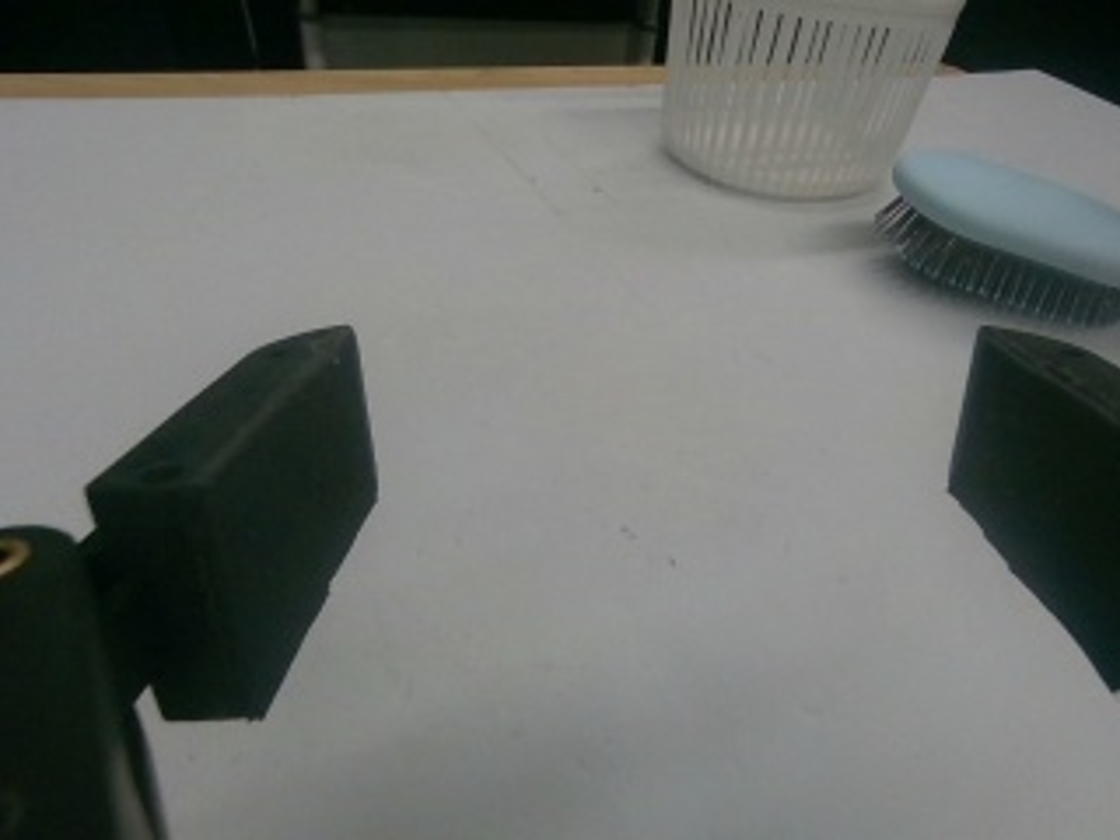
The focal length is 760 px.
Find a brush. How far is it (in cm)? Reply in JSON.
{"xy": [995, 232], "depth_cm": 30.5}
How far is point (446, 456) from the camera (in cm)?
20.6
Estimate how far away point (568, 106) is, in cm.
43.5
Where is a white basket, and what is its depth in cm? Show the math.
Location: (799, 75)
Edge pixels: (666, 99), (918, 99)
Apparent size = 918 - 666 = 252 px
True size ~ 11.9 cm
Depth = focal length * true size / apparent size = 760 * 11.9 / 252 = 35.9 cm
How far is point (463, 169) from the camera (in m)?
0.348
